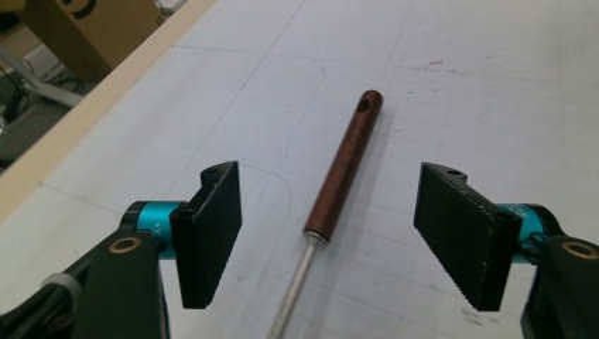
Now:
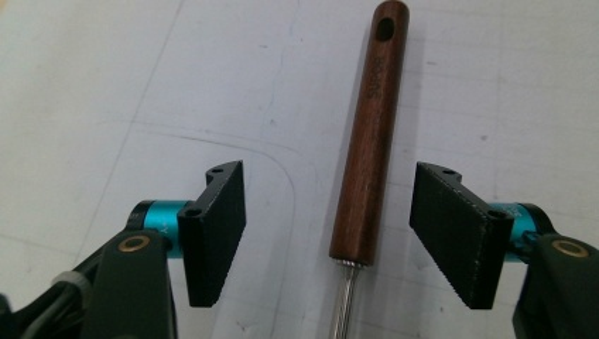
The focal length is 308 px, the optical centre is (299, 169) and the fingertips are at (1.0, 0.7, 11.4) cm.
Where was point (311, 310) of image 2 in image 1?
[288, 274]
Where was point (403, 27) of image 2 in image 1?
[377, 106]
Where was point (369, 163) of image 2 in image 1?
[338, 178]
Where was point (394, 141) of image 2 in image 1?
[361, 173]
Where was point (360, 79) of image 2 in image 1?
[344, 134]
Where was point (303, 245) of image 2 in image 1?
[290, 232]
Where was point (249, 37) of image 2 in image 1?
[282, 106]
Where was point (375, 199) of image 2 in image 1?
[337, 199]
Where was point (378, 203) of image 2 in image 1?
[340, 203]
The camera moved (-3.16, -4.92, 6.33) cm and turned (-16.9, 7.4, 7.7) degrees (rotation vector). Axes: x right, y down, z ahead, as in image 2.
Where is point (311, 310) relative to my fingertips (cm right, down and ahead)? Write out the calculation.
Match in image 1: (288, 274)
Lens distortion: small
Corrected for the turn = (288, 274) rotated by (16.9, -7.4, -7.7) degrees = (257, 183)
Parallax in y = 183 - 310 = -127 px
Pixels from centre = 183 - 169 = 14 px
Depth = (focal length * move down - pixels from centre * move ahead) / parallax = (308 * (-4.92) - 14 * 6.33) / (-127) = (-1515.36 - 88.62) / (-127) = -1603.98 / (-127) = 12.6 cm
Right of the camera = (x - centre x) * depth / focal length = (311 - 299) * 12.6 / 308 = 0.5 cm
Down from the camera = (y - centre y) * depth / focal length = (310 - 169) * 12.6 / 308 = 5.8 cm
From the fingertips = (right, down, depth) - fingertips = (0.5, 5.8, 12.6) - (1.0, 0.7, 11.4) = (-0.5, 5.1, 1.2) cm
Would the fingertips close on that exact spot? no
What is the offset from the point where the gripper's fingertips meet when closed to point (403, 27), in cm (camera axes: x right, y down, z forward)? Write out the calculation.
Match in image 1: (377, 106)
Lens distortion: small
Corrected for the turn = (377, 106) rotated by (16.9, -7.4, -7.7) degrees = (326, -4)
Parallax in x = 326 - 403 = -77 px
Pixels from centre = 326 - 299 = 27 px
Depth = (focal length * move right - pixels from centre * move ahead) / parallax = (308 * (-3.16) - 27 * 6.33) / (-77) = (-973.28 - 170.91) / (-77) = -1144.19 / (-77) = 14.9 cm
Right of the camera = (x - centre x) * depth / focal length = (403 - 299) * 14.9 / 308 = 5.0 cm
Down from the camera = (y - centre y) * depth / focal length = (27 - 169) * 14.9 / 308 = -6.9 cm
From the fingertips = (right, down, depth) - fingertips = (5.0, -6.9, 14.9) - (1.0, 0.7, 11.4) = (4.0, -7.6, 3.5) cm
Would the fingertips close on that exact spot? no
